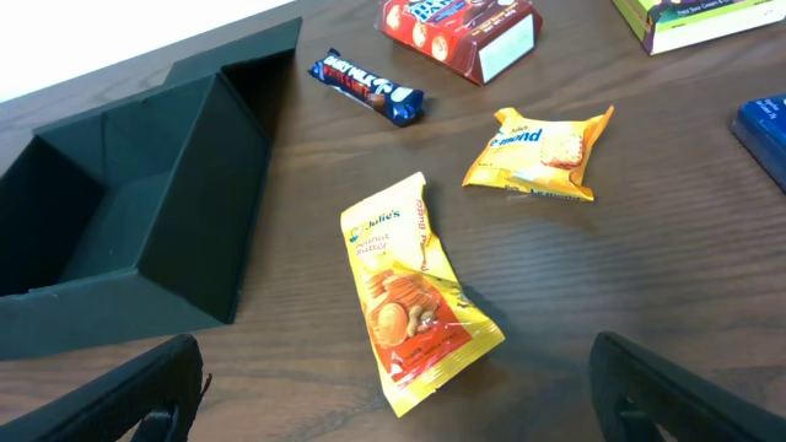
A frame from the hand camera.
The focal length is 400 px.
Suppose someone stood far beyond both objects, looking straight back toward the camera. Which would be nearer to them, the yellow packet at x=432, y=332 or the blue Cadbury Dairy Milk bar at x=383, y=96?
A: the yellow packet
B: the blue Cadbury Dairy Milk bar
B
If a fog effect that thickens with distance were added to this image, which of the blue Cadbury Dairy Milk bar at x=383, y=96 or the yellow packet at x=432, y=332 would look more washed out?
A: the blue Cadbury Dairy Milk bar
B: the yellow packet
A
